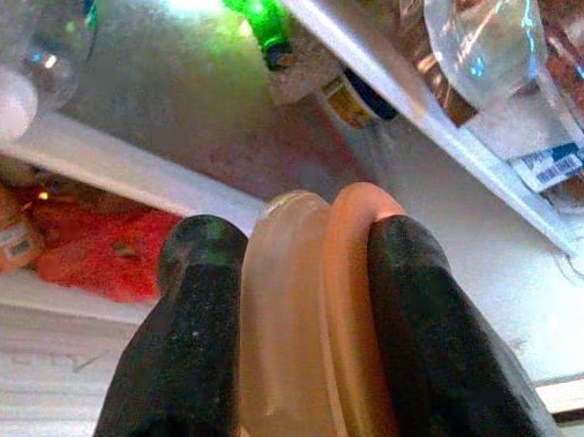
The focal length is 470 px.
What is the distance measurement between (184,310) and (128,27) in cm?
36.0

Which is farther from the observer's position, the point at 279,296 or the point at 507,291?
the point at 507,291

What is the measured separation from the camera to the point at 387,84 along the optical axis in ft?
0.693

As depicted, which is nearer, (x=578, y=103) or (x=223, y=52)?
(x=578, y=103)

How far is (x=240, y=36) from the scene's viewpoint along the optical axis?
1.643 feet

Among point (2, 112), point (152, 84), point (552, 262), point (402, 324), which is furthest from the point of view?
point (552, 262)

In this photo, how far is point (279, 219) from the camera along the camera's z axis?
0.096 m

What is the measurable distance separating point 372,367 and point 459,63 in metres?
0.154

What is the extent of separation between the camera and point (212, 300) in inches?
2.76

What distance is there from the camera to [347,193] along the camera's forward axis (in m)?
0.097

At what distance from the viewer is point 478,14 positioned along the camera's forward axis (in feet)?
0.578

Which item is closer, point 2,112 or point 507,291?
point 2,112

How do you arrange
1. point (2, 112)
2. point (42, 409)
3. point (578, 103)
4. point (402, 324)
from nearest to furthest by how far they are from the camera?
point (402, 324) < point (2, 112) < point (578, 103) < point (42, 409)

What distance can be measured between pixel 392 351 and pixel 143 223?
1.323ft

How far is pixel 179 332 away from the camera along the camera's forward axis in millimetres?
63

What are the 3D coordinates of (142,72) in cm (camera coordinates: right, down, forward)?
(-11.5, -11.2, 35.5)

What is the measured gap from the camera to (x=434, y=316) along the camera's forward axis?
0.065 meters

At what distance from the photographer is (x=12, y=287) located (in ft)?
1.346

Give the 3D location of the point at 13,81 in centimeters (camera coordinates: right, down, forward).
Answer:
(-11.7, -5.8, 19.0)

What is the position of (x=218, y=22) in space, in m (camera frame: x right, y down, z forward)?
(-0.076, -0.202, 0.482)

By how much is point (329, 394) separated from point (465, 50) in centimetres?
16.1

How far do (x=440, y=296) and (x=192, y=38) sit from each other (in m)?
0.420
